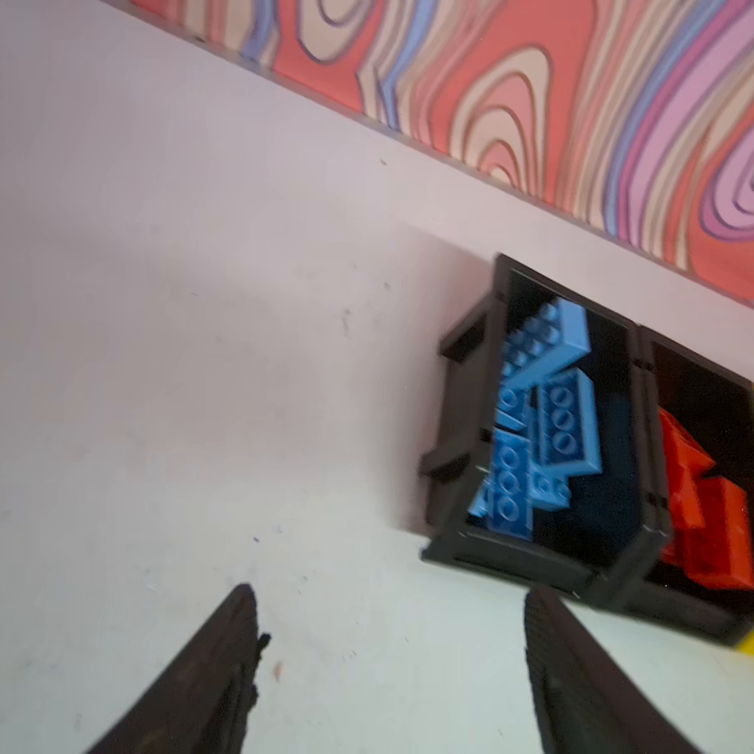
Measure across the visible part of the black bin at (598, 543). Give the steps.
Physical span ~ 18.1 cm
Edge pixels: (579, 601), (654, 333)
Span in the image = sqrt((654 - 579)**2 + (601 - 333)**2) = 278 px
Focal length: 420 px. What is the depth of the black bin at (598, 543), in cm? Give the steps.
Depth = focal length * physical span / span in the image = 420 * 18.1 / 278 = 27.3 cm
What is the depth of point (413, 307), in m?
0.34
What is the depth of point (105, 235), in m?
0.27
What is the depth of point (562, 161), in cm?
45.4
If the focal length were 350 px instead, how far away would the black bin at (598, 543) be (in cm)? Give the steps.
Depth = focal length * physical span / span in the image = 350 * 18.1 / 278 = 22.8 cm
